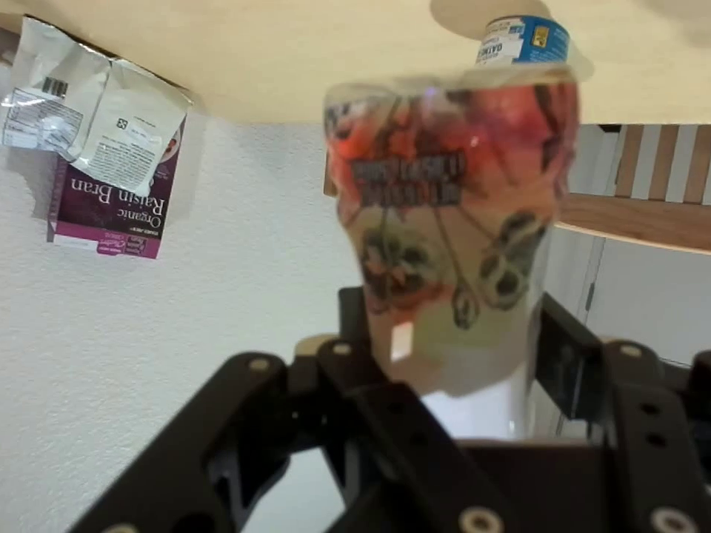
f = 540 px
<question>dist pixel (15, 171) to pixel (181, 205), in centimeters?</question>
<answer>30.9cm.</answer>
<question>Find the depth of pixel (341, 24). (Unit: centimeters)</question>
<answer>55.2cm.</answer>
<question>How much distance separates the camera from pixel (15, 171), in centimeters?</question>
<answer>92.0cm.</answer>
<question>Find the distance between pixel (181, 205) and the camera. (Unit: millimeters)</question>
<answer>1144mm.</answer>
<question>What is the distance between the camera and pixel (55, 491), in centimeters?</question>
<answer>110.7cm.</answer>
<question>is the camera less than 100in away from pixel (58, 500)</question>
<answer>Yes.</answer>
